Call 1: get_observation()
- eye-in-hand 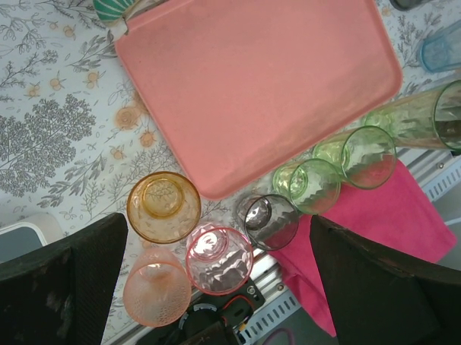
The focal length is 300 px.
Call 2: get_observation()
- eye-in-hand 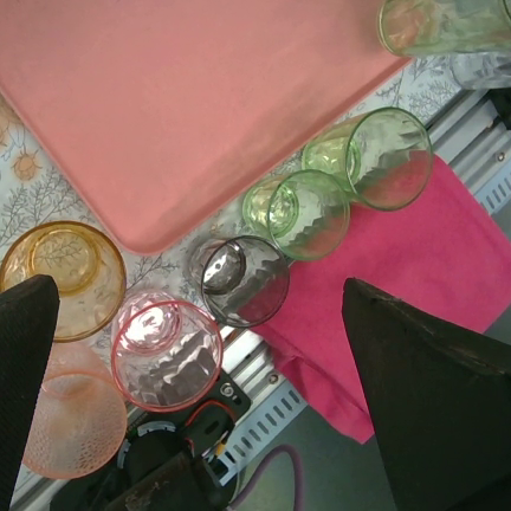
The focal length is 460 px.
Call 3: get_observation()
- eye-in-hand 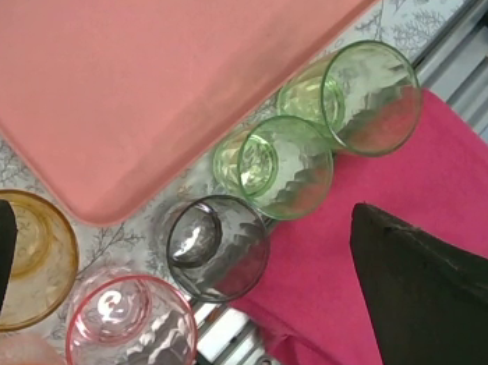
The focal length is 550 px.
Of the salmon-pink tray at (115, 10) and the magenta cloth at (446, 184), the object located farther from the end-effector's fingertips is the magenta cloth.
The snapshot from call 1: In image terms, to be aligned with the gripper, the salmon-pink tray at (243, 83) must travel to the left.
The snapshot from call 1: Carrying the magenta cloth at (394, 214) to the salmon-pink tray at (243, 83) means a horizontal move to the left in the frame.
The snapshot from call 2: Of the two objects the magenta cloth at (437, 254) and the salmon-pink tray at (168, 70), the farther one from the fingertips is the magenta cloth.
